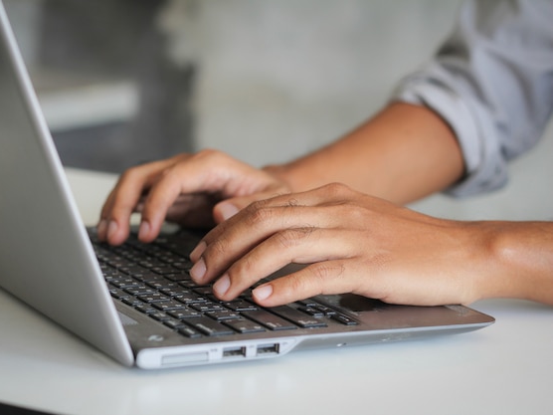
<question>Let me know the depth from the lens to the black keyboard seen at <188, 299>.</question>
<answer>868 millimetres, roughly.</answer>
